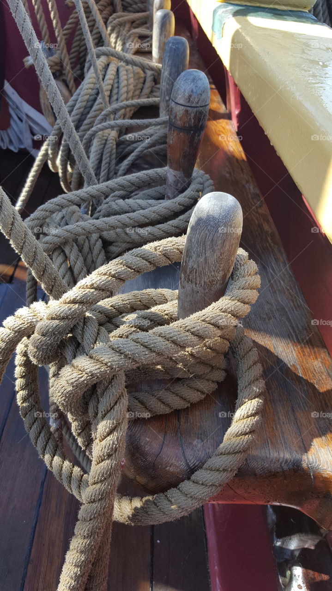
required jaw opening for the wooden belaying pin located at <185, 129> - 4.3 cm
